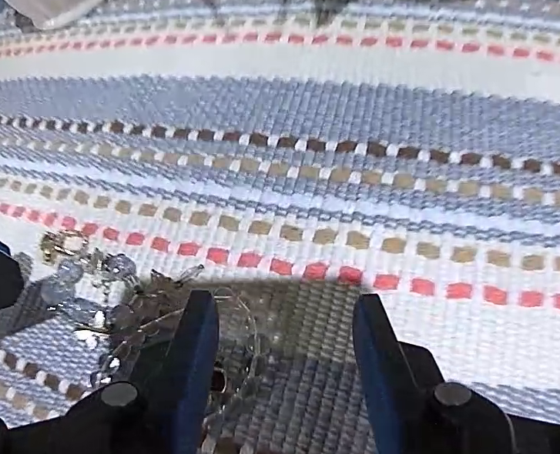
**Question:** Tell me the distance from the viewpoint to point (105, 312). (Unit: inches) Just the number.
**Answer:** 6.9

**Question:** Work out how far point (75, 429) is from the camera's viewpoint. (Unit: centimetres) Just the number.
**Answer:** 6.9

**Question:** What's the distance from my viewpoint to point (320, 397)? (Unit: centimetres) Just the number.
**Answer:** 14.6

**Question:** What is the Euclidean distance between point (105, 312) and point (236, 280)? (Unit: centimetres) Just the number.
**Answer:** 5.4

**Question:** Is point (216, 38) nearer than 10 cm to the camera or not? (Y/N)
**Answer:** N

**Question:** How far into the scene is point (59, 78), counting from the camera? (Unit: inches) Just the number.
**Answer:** 10.4

